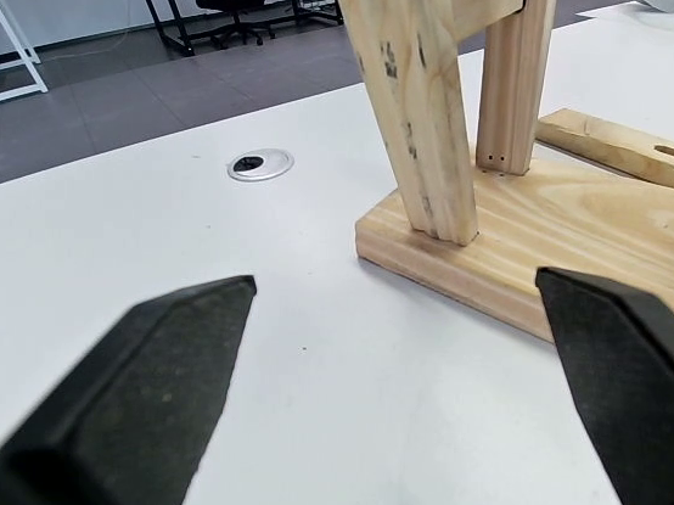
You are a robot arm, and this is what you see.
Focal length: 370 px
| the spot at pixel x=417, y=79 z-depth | 0.142 m |
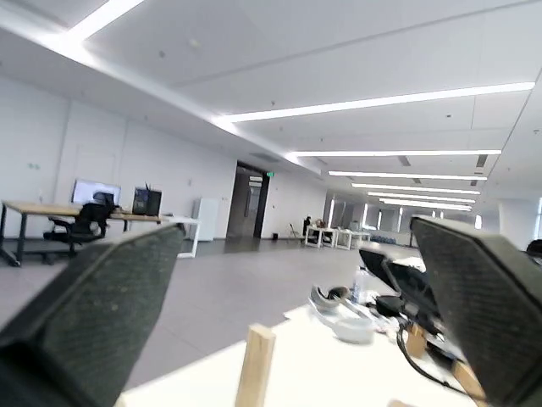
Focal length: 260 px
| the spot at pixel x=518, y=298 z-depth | 0.051 m |
